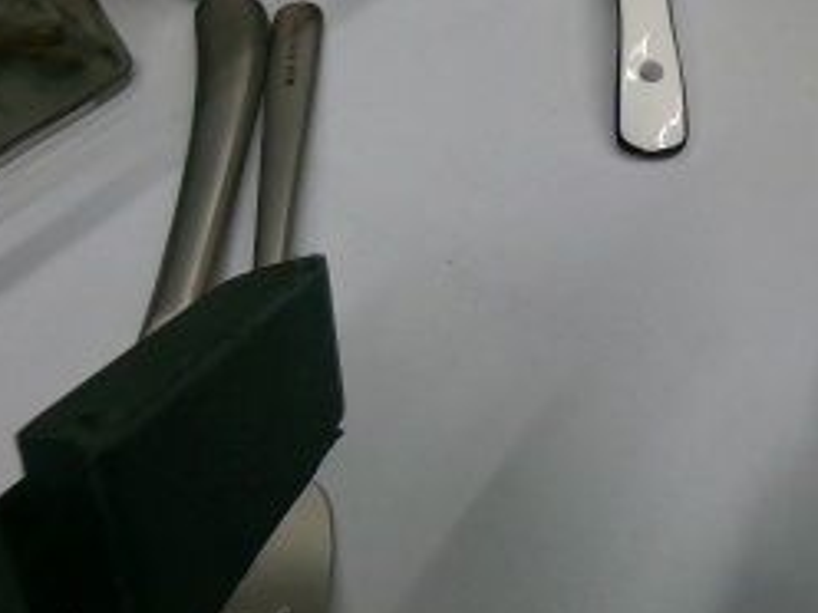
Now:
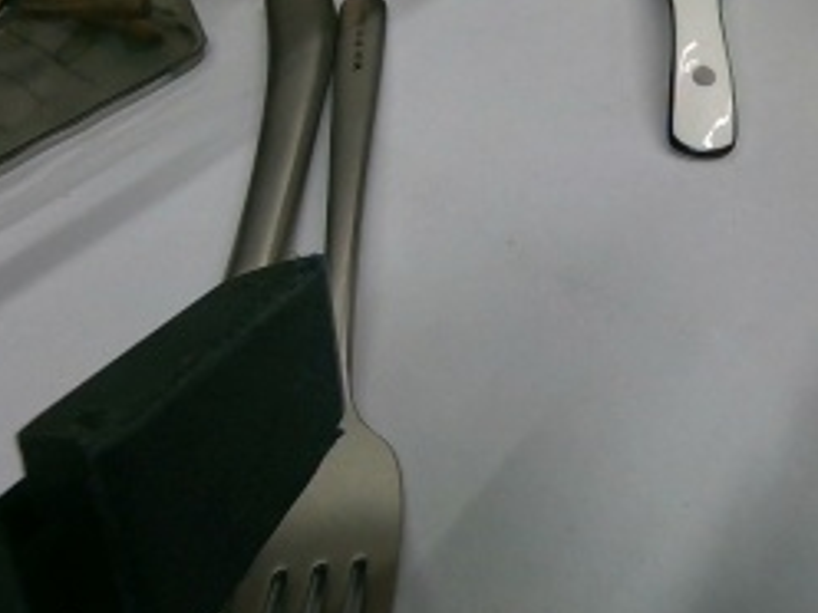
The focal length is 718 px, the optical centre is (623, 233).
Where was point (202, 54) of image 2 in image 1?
[129, 76]
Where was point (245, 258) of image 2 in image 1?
[166, 296]
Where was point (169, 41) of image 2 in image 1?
[92, 65]
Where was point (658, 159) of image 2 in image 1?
[606, 163]
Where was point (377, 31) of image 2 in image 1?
[312, 42]
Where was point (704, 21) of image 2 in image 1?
[652, 12]
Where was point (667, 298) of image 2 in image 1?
[615, 311]
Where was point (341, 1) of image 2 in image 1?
[274, 12]
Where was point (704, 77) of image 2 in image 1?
[651, 73]
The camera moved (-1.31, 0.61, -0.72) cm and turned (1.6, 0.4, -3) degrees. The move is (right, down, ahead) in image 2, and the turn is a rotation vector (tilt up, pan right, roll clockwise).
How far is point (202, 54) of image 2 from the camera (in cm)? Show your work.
Same point in image 1: (129, 76)
Lens distortion: small
Corrected for the turn = (129, 76) rotated by (-1.6, -0.4, 3) degrees = (133, 71)
Shift in x = 133 − 202 = -69 px
Pixels from centre = 133 − 623 = -490 px
Depth = (focal length × move right − pixels from centre × move ahead) / shift = (718 × (-1.31) − (-490) × (-0.72)) / (-69) = (-940.58 − 352.8) / (-69) = -1293.38 / (-69) = 18.7 cm
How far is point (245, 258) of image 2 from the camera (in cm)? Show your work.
Same point in image 1: (166, 296)
Lens distortion: small
Corrected for the turn = (166, 296) rotated by (-1.6, -0.4, 3) degrees = (155, 292)
Shift in x = 155 − 245 = -90 px
Pixels from centre = 155 − 623 = -468 px
Depth = (focal length × move right − pixels from centre × move ahead) / shift = (718 × (-1.31) − (-468) × (-0.72)) / (-90) = (-940.58 − 336.96) / (-90) = -1277.54 / (-90) = 14.2 cm
